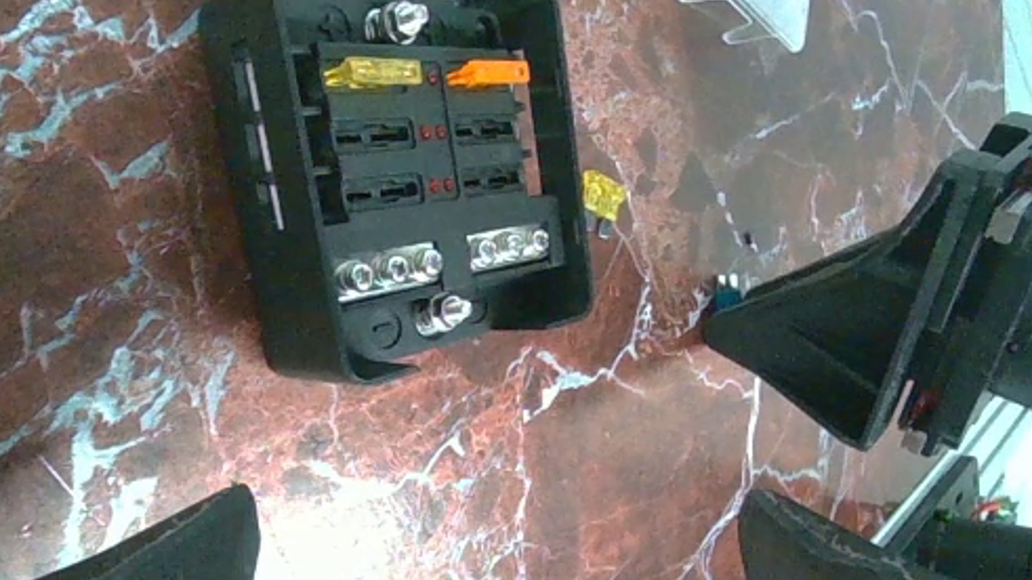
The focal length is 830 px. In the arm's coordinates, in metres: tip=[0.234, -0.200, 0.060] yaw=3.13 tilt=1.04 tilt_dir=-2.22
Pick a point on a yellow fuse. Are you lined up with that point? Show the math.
Yellow fuse: at (356, 74)
Where the gripper would land if it went straight down: (271, 450)
Offset right in the picture ≈ 0.004 m
Offset up in the picture ≈ 0.082 m
Picture right, in the arm's axes = (cos(yaw), sin(yaw)) = (cos(3.13), sin(3.13)) = (-1.000, 0.012)
Picture up, in the arm's axes = (-sin(yaw), cos(yaw)) = (-0.012, -1.000)
Move = offset right × picture right + offset up × picture up = 0.004 × (-1.000, 0.012) + 0.082 × (-0.012, -1.000) = (-0.005, -0.082) m
Target = tip + move = (0.234, -0.200) + (-0.005, -0.082) = (0.229, -0.282) m
Length of the move = √((-0.005)² + (-0.082)²) = 0.082 m
Lined up (within 0.02 m)? 0.082 ≥ 0.02, so no
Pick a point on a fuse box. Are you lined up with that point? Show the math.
Fuse box: at (398, 122)
Where the gripper would land if it went straight down: (271, 450)
Offset right in the picture ≈ 0.021 m
Offset up in the picture ≈ 0.076 m
Picture right, in the arm's axes = (cos(yaw), sin(yaw)) = (cos(3.13), sin(3.13)) = (-1.000, 0.012)
Picture up, in the arm's axes = (-sin(yaw), cos(yaw)) = (-0.012, -1.000)
Move = offset right × picture right + offset up × picture up = 0.021 × (-1.000, 0.012) + 0.076 × (-0.012, -1.000) = (-0.022, -0.076) m
Target = tip + move = (0.234, -0.200) + (-0.022, -0.076) = (0.212, -0.276) m
Length of the move = √((-0.022)² + (-0.076)²) = 0.079 m
Lined up (within 0.02 m)? 0.079 ≥ 0.02, so no
